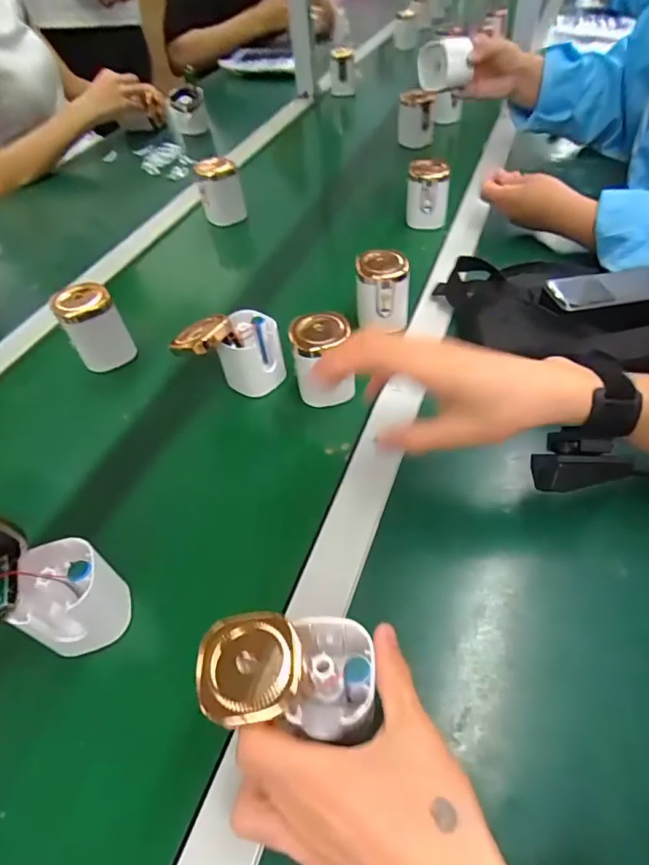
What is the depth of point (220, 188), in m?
0.69
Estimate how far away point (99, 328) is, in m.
0.49
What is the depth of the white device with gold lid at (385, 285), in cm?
54.3
